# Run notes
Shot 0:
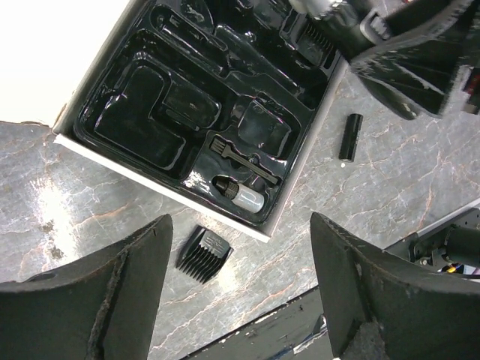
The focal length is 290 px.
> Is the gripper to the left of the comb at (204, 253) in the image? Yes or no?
no
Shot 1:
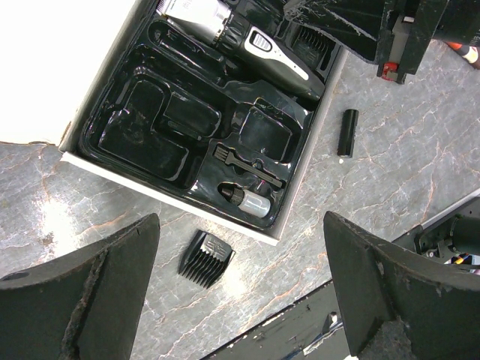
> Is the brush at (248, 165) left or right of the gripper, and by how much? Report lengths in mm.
right 6 mm
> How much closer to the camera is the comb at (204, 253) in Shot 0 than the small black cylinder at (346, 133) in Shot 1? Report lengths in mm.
83 mm
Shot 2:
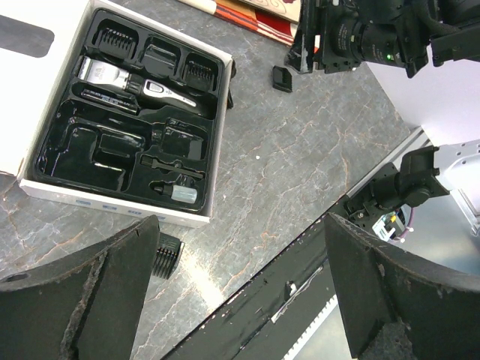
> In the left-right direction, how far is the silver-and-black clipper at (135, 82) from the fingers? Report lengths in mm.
left 143 mm
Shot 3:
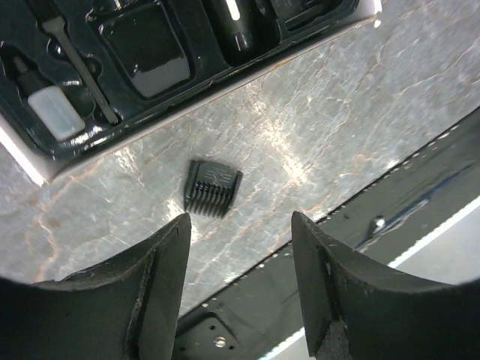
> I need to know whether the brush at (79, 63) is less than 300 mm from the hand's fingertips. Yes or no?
yes
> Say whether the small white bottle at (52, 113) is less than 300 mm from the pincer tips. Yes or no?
yes
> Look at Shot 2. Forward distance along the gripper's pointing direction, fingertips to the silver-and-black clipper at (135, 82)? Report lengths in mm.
approx. 270 mm
